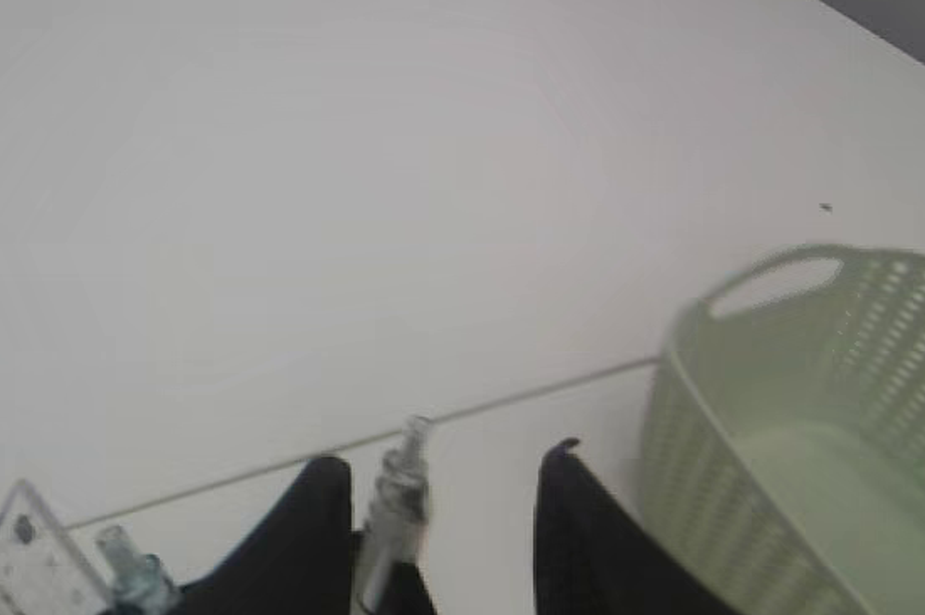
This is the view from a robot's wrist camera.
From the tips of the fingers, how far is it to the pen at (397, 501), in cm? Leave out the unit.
6.4
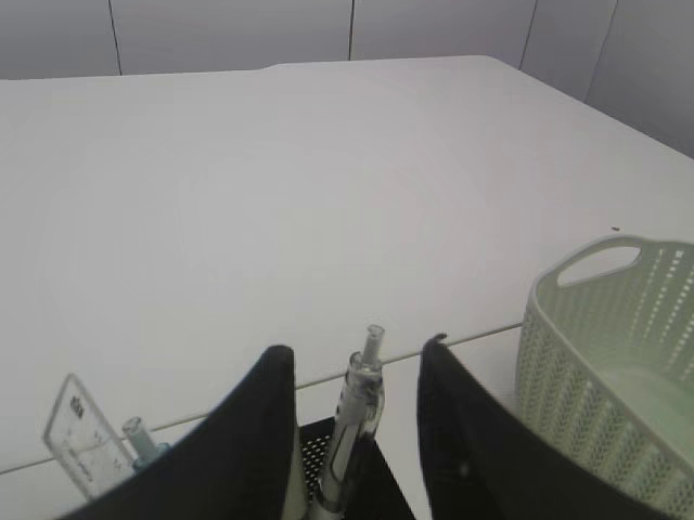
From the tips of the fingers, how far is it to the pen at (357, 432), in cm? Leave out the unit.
5.0
